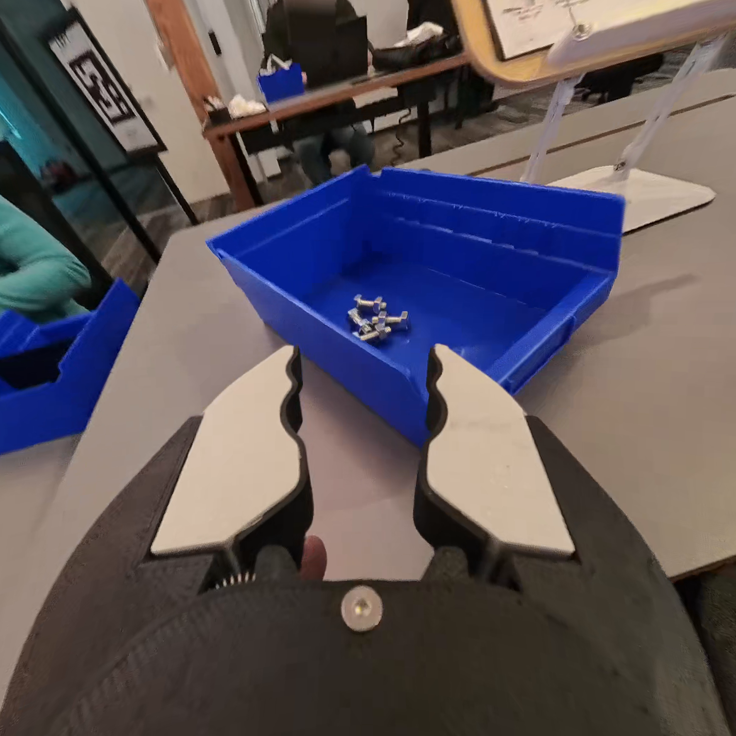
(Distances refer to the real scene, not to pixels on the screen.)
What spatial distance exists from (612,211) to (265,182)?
4197 mm

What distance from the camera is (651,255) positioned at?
0.347 meters

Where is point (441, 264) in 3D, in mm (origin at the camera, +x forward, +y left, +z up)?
(388, -84, 119)

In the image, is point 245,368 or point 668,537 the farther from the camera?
point 245,368

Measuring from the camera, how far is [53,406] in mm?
440

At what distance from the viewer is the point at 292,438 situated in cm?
8.5

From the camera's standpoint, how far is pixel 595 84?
2.494m

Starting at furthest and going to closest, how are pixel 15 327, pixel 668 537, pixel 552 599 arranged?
pixel 15 327
pixel 668 537
pixel 552 599

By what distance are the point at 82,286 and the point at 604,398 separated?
108.4 cm

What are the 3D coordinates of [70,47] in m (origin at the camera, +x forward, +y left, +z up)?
(0.885, 0.779, 0.837)

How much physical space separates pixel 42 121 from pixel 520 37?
579.6cm

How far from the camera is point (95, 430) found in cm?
32.0

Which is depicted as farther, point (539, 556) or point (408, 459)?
point (408, 459)

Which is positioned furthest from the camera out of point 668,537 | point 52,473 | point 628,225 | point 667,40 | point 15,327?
point 15,327

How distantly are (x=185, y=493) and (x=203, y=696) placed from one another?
37 mm

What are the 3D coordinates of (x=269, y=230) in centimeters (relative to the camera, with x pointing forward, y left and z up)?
(36.2, 10.6, 14.8)

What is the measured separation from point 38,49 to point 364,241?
185.90 inches

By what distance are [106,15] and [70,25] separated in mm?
3087

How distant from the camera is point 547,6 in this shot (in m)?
0.297

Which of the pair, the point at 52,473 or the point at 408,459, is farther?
the point at 52,473

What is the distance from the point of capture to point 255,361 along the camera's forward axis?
1.139 feet

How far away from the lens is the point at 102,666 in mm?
45

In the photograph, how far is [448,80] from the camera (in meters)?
3.612
